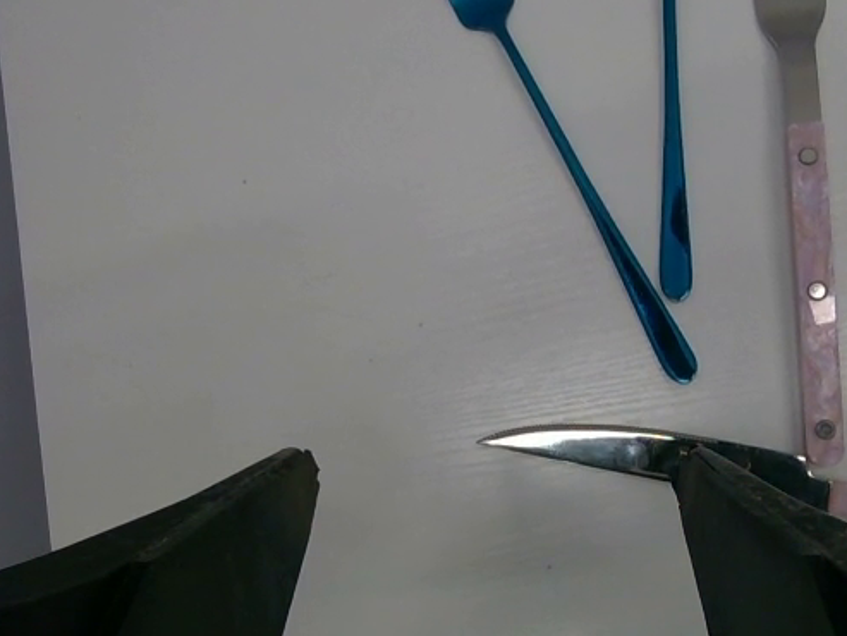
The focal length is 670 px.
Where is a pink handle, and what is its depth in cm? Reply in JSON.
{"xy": [816, 317], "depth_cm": 22.2}
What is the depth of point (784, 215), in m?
0.233
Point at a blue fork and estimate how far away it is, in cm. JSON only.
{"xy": [485, 12], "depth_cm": 25.9}
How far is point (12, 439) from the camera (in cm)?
29.4
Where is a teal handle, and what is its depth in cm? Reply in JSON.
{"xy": [676, 356], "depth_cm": 23.5}
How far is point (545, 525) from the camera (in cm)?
23.9
